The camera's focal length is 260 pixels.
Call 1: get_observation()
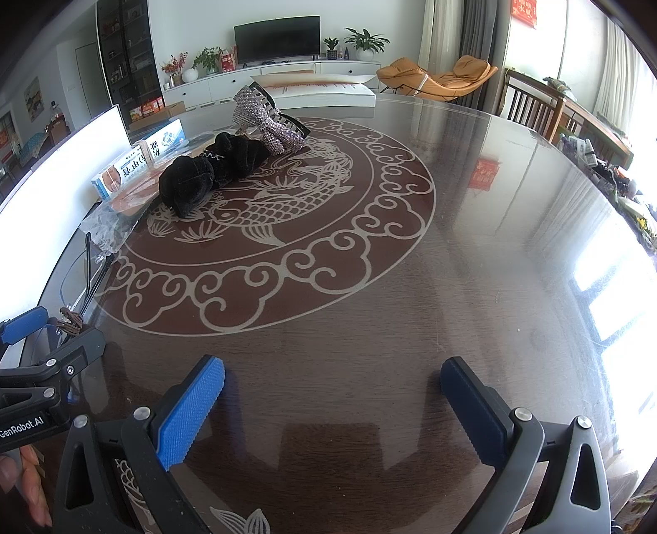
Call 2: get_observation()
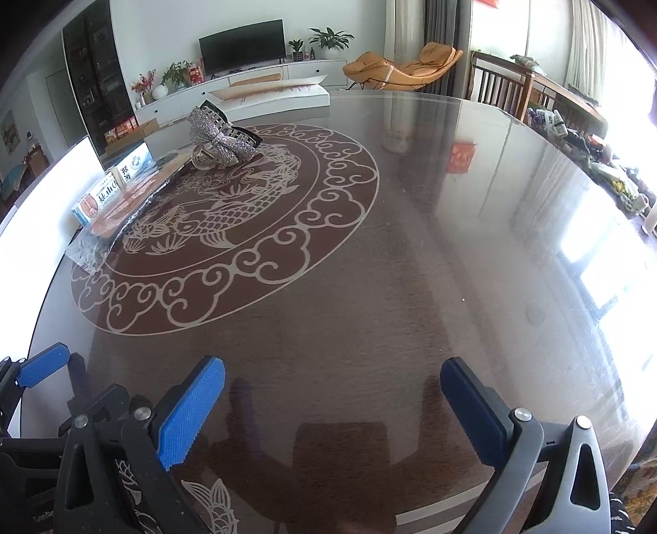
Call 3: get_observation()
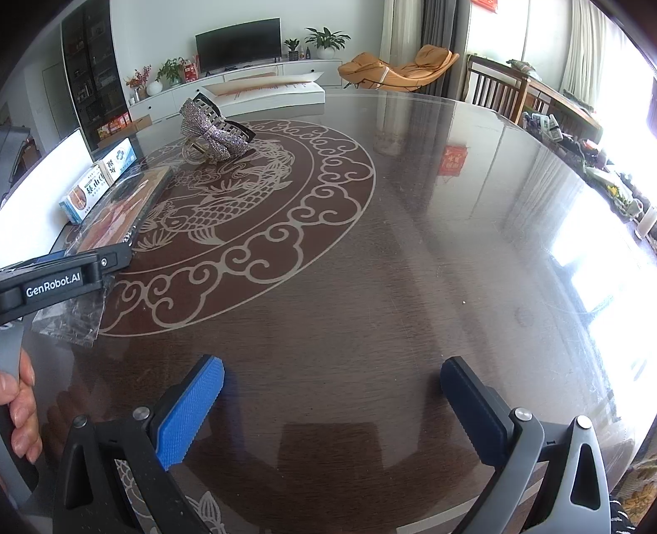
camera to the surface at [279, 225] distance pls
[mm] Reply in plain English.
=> Roughly 181 millimeters from the viewpoint.
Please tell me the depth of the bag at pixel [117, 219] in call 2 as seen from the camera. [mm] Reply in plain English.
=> The camera is 207 millimeters from the bag at pixel [117, 219] in call 2.
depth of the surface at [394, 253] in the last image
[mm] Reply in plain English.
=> Maybe 164 millimeters.
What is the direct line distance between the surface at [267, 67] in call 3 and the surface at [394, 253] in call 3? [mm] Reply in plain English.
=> About 2773 millimeters, straight-line.
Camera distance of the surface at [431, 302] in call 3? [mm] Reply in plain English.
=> The surface at [431, 302] in call 3 sits about 140 millimeters away.
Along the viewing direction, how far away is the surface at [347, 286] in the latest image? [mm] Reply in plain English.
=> The depth is 148 millimeters.
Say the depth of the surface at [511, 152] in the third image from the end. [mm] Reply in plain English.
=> The depth is 308 millimeters.
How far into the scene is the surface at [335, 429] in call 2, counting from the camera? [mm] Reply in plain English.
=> Depth: 105 millimeters.
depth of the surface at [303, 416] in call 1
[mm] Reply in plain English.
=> Depth: 103 millimeters.
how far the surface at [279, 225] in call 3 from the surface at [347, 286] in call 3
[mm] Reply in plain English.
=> I'd say 70 millimeters.
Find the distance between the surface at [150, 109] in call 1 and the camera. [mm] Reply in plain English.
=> 1941 millimeters from the camera.
